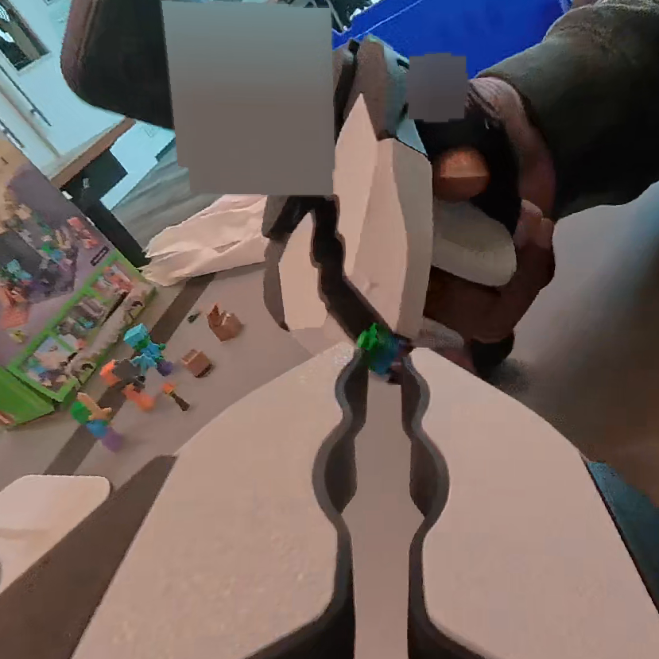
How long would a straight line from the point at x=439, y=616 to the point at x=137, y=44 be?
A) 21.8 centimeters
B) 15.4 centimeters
A

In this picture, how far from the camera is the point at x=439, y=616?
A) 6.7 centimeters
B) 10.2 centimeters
A

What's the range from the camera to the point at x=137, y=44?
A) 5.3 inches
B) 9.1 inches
B

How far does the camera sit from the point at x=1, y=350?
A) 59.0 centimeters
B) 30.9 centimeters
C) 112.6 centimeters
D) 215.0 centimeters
A

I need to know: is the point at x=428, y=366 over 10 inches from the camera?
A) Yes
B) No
B

